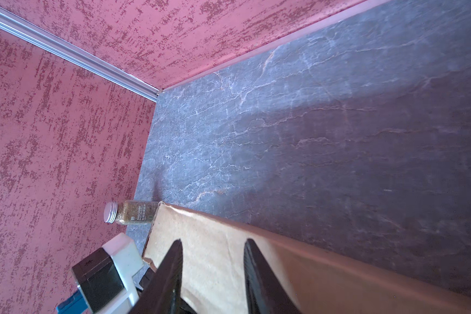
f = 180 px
From the viewpoint of this photo, the spice jar at pixel x=130, y=212 is 16.2in away.
Along where the gripper points, the separation between its tips and the silver metal lid at pixel x=110, y=209 is 9.1in.
In the left-right direction, the silver metal lid at pixel x=110, y=209 is displaced from the claw by 8.2in to the left.
The left/right displacement of the spice jar at pixel x=130, y=212 relative to the tool tip is 6.9in to the left.
